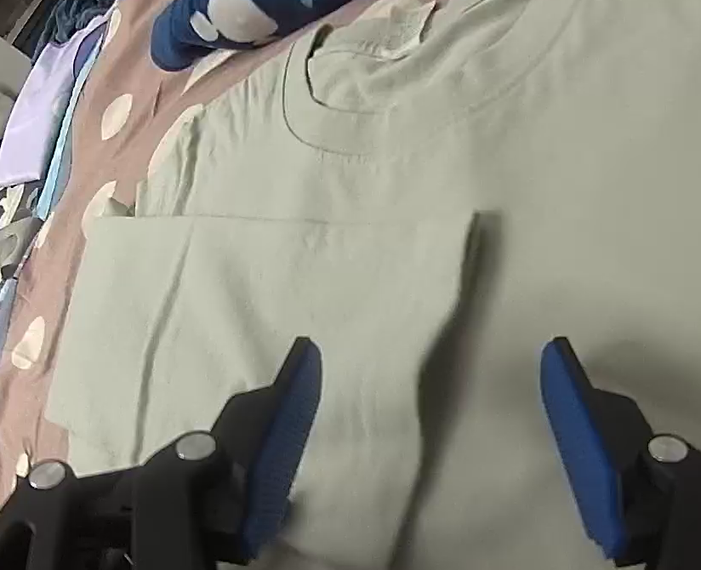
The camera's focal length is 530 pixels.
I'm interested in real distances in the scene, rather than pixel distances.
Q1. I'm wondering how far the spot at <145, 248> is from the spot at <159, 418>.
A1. approx. 4.9 inches

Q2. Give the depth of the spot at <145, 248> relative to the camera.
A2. approx. 12.8 inches

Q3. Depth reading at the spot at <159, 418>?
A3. approx. 9.7 inches

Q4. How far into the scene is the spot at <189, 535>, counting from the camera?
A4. approx. 2.6 inches

